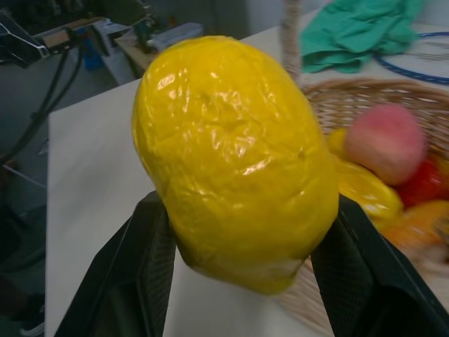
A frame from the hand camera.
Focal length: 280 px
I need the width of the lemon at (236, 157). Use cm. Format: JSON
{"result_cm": 4.3}
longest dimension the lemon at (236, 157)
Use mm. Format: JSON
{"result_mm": 75}
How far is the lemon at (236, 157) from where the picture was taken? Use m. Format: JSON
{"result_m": 0.060}
